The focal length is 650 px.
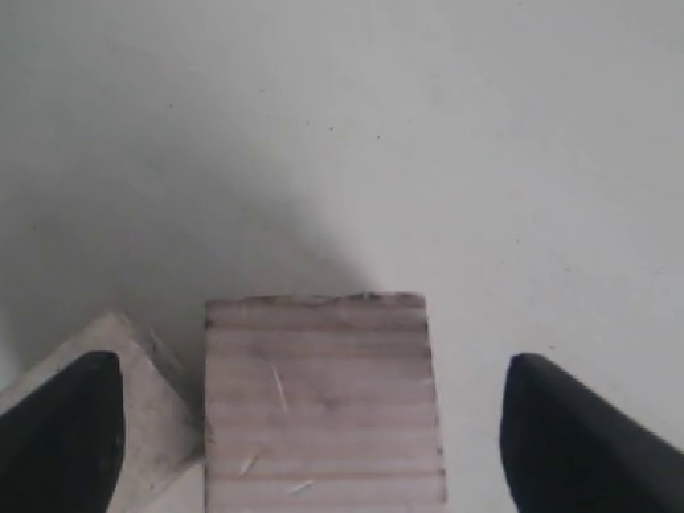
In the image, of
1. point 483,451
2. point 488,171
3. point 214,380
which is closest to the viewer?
point 214,380

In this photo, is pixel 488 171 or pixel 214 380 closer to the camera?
pixel 214 380

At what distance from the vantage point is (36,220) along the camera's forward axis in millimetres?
200

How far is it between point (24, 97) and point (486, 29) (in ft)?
0.513

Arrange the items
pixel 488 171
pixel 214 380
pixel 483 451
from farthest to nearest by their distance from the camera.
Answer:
pixel 488 171 > pixel 483 451 > pixel 214 380

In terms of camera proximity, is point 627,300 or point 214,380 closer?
point 214,380

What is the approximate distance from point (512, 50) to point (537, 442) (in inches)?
5.96

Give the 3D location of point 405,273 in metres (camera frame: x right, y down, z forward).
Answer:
(0.019, 0.005, 0.199)

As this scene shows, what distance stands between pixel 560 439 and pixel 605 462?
12 mm

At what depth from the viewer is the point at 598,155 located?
211mm

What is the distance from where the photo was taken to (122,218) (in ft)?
0.660

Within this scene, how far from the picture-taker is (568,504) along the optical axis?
0.099m

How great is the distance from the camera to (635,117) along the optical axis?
215mm

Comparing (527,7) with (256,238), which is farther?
(527,7)

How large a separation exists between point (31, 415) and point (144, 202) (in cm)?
12.0

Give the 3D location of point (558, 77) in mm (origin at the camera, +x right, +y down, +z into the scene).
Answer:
(72, -59, 217)

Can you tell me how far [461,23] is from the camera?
0.222 metres

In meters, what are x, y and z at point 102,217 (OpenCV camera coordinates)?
(-0.075, -0.012, 0.201)

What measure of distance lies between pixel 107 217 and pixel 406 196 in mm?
94

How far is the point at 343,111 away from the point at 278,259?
0.178 ft

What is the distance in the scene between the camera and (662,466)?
0.277 ft

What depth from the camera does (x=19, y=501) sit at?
81mm

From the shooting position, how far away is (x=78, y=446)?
0.323 ft
